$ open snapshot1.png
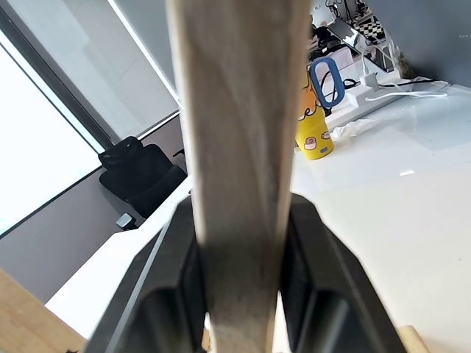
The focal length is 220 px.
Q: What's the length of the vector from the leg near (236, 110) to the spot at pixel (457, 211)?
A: 30.8 cm
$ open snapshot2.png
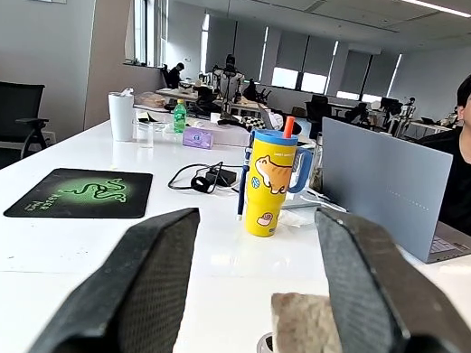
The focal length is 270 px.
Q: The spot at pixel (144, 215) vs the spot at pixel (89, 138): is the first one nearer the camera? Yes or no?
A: yes
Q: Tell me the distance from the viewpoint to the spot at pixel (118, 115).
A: 106.2 cm
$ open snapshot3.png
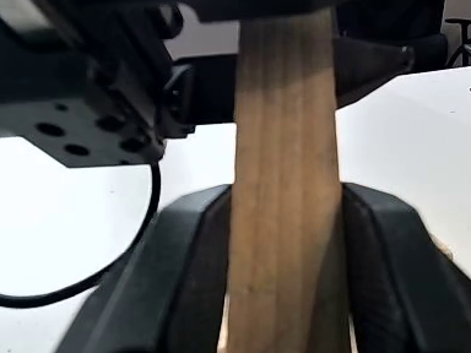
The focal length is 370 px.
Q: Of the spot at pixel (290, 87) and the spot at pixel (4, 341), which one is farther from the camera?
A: the spot at pixel (4, 341)
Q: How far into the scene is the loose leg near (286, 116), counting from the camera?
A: 10.2 cm
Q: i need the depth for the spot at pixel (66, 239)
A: 35.7 cm
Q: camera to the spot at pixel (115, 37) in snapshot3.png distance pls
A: 11.5 cm
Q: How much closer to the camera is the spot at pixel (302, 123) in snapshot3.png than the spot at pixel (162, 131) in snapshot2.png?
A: 123.1 cm
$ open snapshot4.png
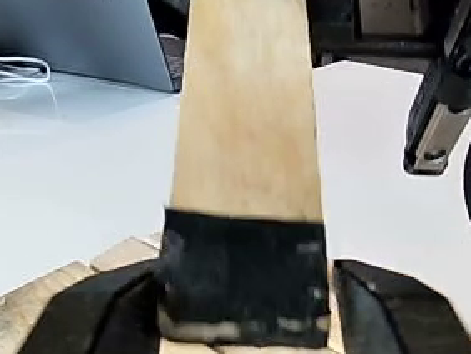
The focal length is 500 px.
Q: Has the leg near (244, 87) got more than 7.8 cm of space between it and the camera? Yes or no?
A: yes
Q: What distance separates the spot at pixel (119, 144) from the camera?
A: 49.5 cm
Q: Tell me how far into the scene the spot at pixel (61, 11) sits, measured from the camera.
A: 65.2 cm
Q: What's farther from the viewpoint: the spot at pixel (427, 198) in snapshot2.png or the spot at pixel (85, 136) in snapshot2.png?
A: the spot at pixel (85, 136) in snapshot2.png
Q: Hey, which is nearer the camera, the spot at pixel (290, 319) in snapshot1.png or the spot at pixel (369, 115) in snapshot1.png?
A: the spot at pixel (290, 319) in snapshot1.png
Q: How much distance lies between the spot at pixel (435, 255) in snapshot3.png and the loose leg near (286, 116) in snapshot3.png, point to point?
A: 5.4 cm
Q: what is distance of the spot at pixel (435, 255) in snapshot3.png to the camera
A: 6.3 cm
